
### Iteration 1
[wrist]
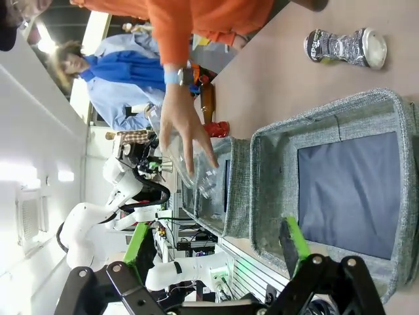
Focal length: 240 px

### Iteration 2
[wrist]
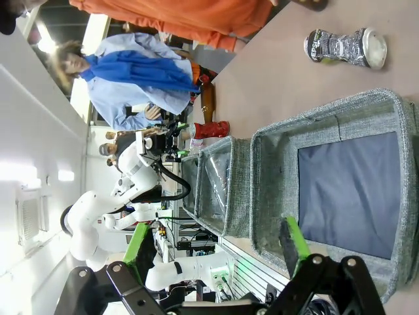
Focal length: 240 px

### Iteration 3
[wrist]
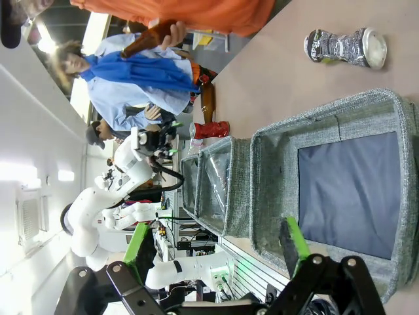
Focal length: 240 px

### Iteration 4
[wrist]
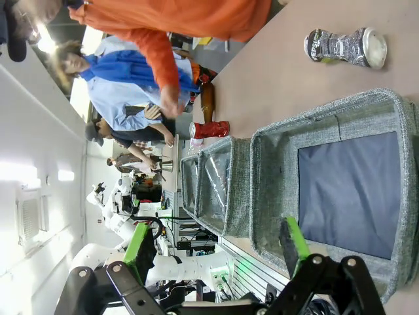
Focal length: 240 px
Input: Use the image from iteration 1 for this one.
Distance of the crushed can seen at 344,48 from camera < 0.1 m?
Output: no
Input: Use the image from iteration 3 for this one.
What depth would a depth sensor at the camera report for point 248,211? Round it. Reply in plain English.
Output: The camera is separated from point 248,211 by 0.5 m.
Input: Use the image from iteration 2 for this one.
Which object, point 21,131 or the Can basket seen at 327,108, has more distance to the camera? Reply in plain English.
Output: Of point 21,131 and the Can basket seen at 327,108, the more remote from the camera is point 21,131.
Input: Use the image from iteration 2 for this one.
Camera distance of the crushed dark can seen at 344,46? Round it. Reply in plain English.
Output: The crushed dark can seen at 344,46 has a depth from the camera of 0.3 m.
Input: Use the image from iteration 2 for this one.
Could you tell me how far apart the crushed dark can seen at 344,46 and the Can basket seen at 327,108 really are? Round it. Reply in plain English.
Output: From the crushed dark can seen at 344,46 to the Can basket seen at 327,108 it is 0.1 m.
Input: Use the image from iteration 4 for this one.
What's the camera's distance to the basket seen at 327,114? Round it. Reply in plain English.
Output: The depth at the basket seen at 327,114 is 0.3 m.
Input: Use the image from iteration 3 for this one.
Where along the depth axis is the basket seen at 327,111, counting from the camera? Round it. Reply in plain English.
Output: The basket seen at 327,111 is at a depth of 0.3 m.
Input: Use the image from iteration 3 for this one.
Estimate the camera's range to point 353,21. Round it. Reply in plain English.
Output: The depth of point 353,21 is 0.3 m.
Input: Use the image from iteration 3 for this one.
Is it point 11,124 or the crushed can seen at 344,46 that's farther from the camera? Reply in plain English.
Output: In terms of distance to the camera, between point 11,124 and the crushed can seen at 344,46 the larger belongs to point 11,124.
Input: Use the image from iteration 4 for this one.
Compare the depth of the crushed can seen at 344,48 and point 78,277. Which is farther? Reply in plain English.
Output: Of the crushed can seen at 344,48 and point 78,277, the camera is farther from the crushed can seen at 344,48.
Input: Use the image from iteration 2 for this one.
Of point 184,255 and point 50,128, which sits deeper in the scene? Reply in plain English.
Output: Comparing point 50,128 and point 184,255, the more distant object is point 50,128.
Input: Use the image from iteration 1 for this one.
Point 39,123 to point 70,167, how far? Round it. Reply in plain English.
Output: Point 39,123 and point 70,167 sit about 1.6 m from each other.
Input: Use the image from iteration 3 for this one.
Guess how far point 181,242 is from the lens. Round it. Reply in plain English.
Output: The camera is separated from point 181,242 by 2.3 m.
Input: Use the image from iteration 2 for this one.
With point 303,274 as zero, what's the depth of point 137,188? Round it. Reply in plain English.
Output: Relative to point 303,274, point 137,188 is further back by 0.8 m.
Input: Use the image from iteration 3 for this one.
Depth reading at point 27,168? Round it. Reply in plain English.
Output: The picture puts point 27,168 at a depth of 2.3 m.
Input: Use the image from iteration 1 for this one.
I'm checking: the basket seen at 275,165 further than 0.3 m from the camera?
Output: yes
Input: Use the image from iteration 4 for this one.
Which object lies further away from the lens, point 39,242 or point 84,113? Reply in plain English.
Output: Measured from the camera, the farther of point 39,242 and point 84,113 is point 84,113.
